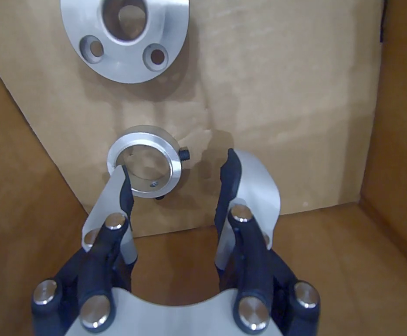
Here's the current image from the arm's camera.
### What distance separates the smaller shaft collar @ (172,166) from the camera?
Close to 131 mm.

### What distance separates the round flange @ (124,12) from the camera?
Close to 97 mm.

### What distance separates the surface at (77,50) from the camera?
Close to 87 mm.

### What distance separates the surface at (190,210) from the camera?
Close to 167 mm.

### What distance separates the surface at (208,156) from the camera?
Close to 141 mm.

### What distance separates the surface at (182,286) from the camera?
Close to 141 mm.

